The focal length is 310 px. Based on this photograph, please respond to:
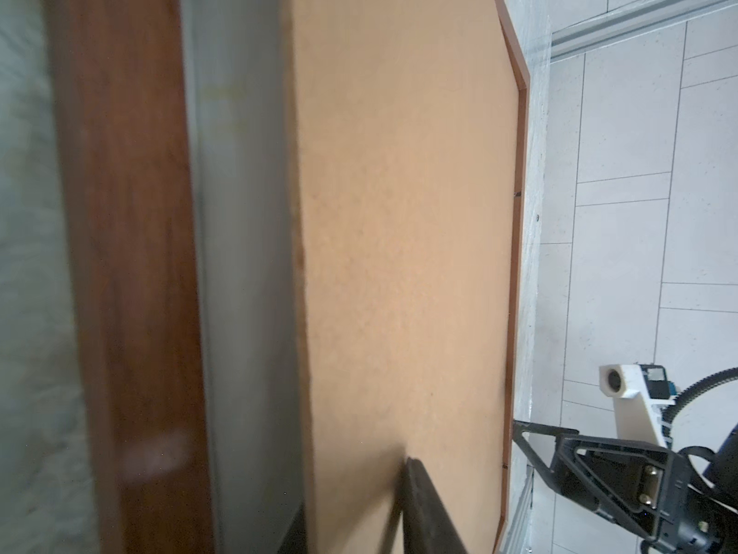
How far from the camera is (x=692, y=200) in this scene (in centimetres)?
48.4

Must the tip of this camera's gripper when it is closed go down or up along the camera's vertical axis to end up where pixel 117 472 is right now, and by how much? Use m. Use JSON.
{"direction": "up", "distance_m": 0.018}

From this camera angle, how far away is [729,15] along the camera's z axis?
0.467 m

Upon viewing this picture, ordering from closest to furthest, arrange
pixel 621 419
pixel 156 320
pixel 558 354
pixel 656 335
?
pixel 156 320 < pixel 621 419 < pixel 656 335 < pixel 558 354

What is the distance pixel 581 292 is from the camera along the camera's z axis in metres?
0.560

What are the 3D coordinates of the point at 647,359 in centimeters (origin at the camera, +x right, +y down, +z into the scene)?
(46.5, 12.9, 51.4)

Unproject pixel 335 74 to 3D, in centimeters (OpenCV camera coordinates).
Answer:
(-0.6, -3.5, 5.9)

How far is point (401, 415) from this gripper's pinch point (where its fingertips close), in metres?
0.019

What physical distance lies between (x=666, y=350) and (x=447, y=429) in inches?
22.73

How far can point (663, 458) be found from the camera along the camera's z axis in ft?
0.825

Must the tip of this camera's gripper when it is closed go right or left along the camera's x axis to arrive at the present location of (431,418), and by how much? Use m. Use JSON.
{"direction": "right", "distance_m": 0.025}

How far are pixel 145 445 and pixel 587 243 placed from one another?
26.12 inches

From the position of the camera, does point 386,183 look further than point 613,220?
No

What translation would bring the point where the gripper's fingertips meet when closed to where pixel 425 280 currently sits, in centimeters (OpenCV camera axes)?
(2.0, -5.3, 0.8)

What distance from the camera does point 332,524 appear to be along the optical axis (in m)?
0.064

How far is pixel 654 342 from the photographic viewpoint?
1.660 ft

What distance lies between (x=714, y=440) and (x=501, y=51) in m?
0.631

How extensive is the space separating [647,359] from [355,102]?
0.668 meters

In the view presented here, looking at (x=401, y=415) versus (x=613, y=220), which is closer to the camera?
(x=401, y=415)

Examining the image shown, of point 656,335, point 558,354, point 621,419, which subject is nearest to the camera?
point 621,419

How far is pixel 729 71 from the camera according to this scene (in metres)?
0.466

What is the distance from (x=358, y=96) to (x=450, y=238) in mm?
69

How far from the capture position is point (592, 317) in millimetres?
551

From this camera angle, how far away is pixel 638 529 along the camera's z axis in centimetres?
24.4

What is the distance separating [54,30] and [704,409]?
744 mm

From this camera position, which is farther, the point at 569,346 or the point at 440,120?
the point at 569,346

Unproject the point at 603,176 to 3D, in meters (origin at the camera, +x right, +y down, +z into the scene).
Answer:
(0.405, -0.161, 0.545)
